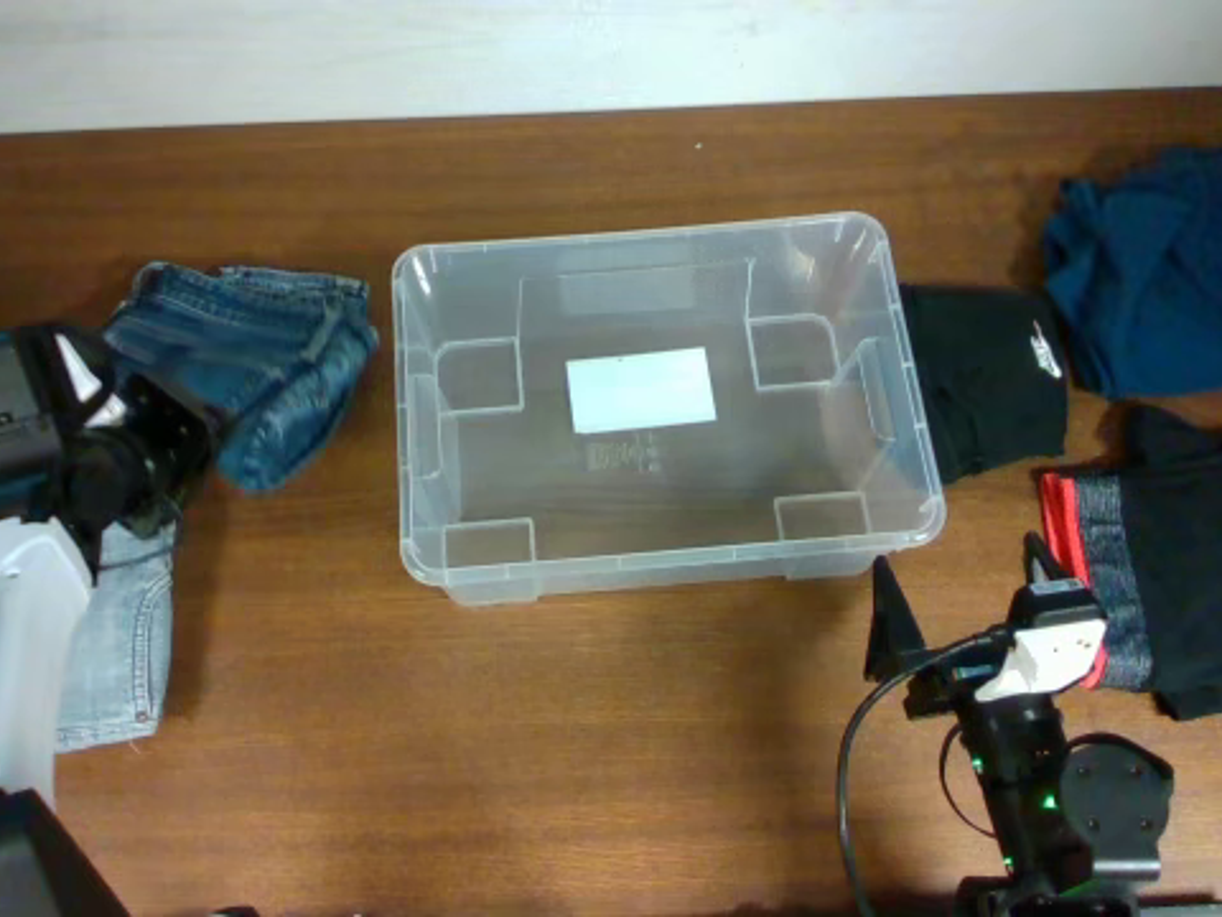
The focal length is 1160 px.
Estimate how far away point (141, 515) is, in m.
0.769
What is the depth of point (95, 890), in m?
0.455
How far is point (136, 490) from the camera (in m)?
0.709
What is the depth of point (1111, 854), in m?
0.584
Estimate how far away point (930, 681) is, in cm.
70.2
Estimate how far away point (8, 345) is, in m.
0.624
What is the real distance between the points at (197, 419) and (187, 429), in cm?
1.1
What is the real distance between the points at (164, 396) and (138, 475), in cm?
5.9
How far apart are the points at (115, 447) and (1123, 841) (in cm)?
60.1
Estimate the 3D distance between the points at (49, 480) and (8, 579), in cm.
6.8
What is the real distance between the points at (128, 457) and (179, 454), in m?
0.047
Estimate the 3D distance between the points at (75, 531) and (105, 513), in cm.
3.8
